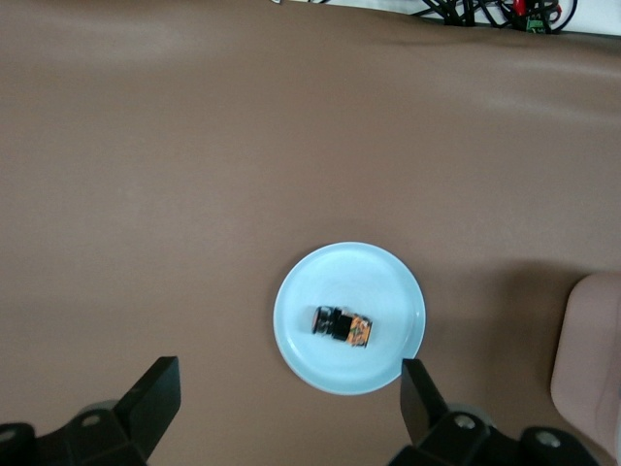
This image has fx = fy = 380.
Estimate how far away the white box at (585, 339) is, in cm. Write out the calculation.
True size ~ 17.8 cm
Edges: (585, 278), (585, 434)
Apparent size = 434 - 278 = 156 px
Depth = focal length * true size / apparent size = 380 * 17.8 / 156 = 43.4 cm
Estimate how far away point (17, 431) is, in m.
0.098
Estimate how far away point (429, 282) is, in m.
0.485
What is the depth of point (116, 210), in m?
0.470
